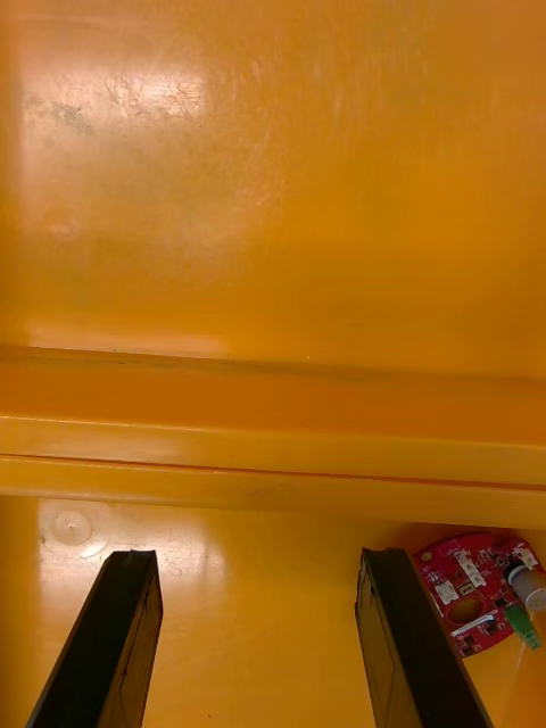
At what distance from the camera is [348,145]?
0.18 m

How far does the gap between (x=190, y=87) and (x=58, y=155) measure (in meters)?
0.06

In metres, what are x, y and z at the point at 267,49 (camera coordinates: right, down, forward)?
(0.002, -0.121, 0.176)

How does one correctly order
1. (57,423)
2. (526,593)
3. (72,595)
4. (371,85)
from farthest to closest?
(72,595) → (526,593) → (371,85) → (57,423)

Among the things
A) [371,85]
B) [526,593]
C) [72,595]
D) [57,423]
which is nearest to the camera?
[57,423]

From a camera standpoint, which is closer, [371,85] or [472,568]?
[371,85]

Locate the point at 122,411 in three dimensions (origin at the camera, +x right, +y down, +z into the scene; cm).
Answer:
(-4.9, 2.0, 15.5)

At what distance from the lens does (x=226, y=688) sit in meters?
0.26

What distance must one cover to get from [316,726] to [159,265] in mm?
283

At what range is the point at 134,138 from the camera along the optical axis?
0.605ft

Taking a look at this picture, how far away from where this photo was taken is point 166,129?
0.18m

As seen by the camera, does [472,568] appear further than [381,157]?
Yes

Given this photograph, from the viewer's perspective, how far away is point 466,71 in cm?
17.8

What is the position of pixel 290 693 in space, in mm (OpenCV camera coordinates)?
(17, 200, 259)

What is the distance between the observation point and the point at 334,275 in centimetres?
19.9

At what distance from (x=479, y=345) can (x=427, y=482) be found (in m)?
0.08

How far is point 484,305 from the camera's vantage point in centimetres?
20.2

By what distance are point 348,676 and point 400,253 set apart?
0.785 feet

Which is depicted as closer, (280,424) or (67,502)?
(280,424)

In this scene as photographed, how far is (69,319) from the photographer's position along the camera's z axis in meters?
0.20

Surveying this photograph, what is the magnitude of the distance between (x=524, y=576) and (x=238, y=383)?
0.567 feet

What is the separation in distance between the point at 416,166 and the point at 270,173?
0.06 meters

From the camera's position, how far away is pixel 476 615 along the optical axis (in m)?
0.24
